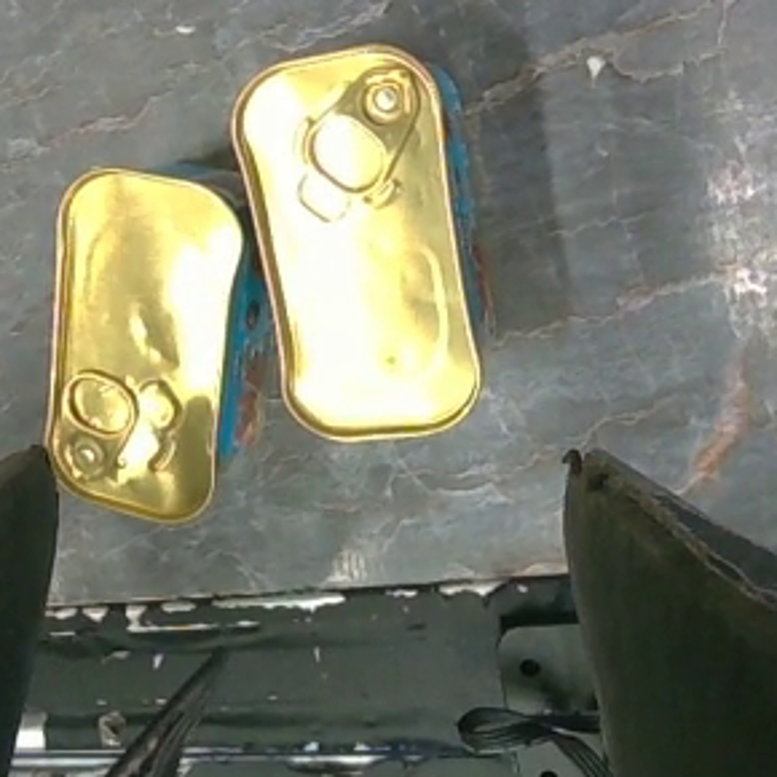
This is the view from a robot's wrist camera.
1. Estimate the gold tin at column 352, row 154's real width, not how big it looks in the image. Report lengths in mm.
55mm
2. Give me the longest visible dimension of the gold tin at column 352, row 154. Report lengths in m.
0.100m
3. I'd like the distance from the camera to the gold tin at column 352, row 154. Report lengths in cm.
26.7cm
